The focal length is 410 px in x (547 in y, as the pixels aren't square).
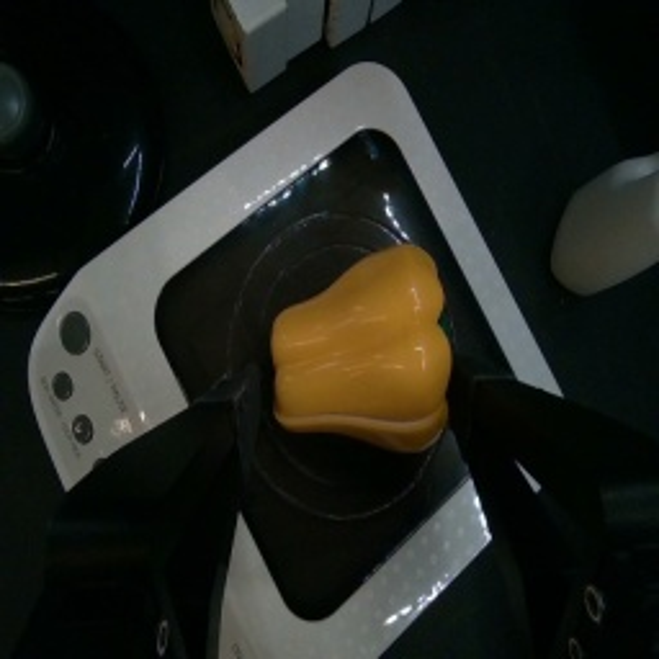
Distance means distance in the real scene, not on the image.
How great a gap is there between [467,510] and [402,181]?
11.4cm

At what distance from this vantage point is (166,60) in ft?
0.665

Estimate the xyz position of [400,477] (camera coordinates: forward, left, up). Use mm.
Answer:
(177, -31, -48)

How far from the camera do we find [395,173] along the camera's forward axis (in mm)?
189

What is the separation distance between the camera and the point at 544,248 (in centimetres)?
21.5

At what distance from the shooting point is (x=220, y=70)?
0.673 ft

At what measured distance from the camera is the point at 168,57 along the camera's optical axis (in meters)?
0.203

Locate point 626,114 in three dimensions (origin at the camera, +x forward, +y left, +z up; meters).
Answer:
(0.229, -0.171, 0.093)

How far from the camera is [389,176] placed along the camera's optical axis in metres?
0.189

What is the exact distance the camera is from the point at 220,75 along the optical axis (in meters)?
0.205

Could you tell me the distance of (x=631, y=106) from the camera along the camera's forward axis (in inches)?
9.06

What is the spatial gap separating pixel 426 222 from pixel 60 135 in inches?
6.57

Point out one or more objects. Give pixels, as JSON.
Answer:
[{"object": "white scale", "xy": [155, 287]}, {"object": "squash", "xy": [359, 343]}]
